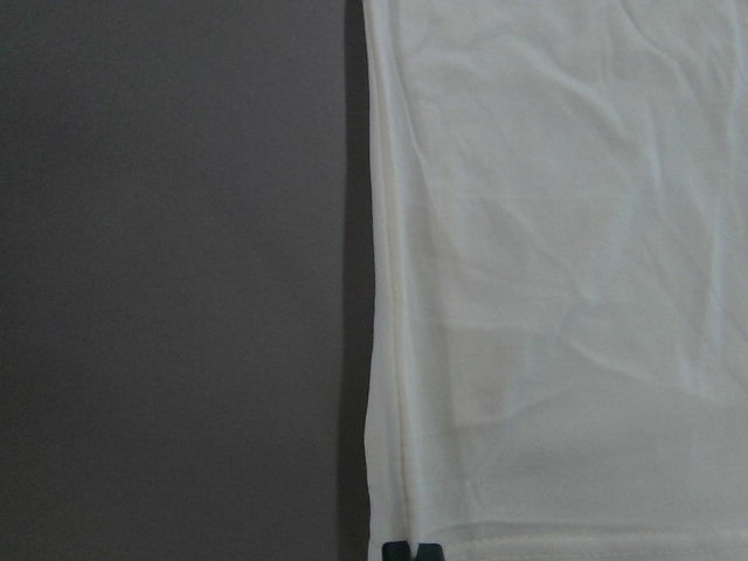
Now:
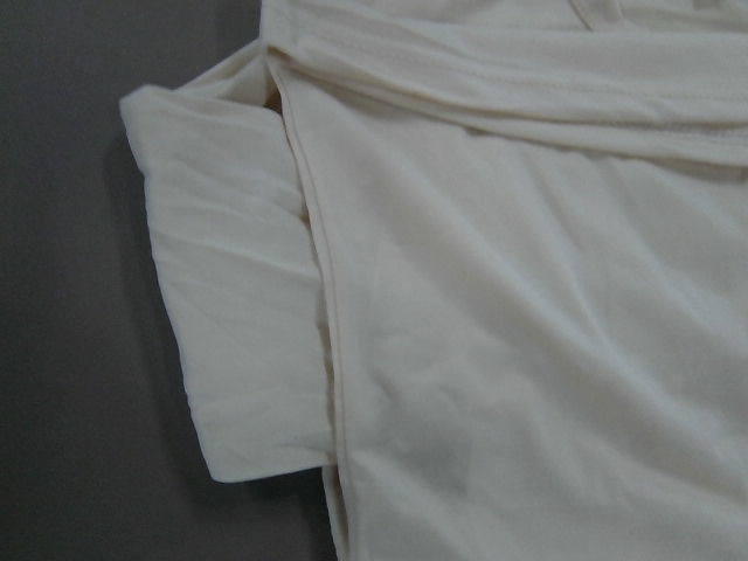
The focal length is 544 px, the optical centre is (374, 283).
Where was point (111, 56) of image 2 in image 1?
out of view
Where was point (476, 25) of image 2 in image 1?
out of view
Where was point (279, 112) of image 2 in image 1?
out of view
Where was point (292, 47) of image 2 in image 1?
out of view
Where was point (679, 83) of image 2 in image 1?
out of view
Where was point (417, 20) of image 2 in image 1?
out of view
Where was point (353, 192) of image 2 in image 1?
out of view
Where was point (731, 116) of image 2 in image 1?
out of view
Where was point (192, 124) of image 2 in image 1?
out of view
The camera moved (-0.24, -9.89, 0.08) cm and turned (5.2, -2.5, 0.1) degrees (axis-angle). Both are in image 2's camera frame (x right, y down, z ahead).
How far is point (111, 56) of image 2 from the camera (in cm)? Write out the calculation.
In image 1: out of view, so can't triangulate
Depth by eye ≈ 21.1 cm
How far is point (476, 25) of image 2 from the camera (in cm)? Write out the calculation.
In image 1: out of view, so can't triangulate
Depth by eye ≈ 23.8 cm
